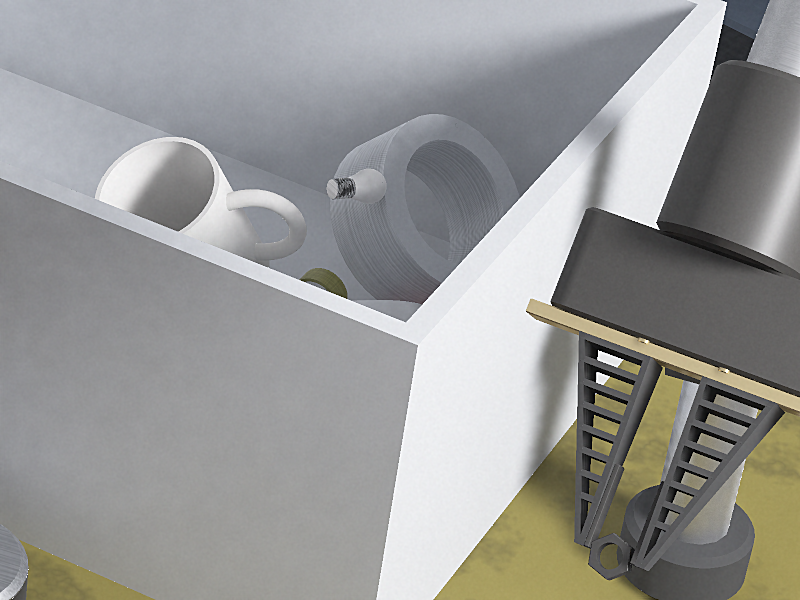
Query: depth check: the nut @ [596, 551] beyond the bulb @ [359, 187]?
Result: no
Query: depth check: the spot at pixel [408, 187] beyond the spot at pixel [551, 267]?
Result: yes
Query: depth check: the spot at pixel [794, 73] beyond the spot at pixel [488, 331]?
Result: no
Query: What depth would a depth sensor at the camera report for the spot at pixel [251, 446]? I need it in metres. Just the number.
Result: 1.54
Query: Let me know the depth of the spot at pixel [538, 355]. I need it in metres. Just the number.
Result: 1.67
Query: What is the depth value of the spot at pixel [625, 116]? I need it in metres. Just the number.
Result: 1.65
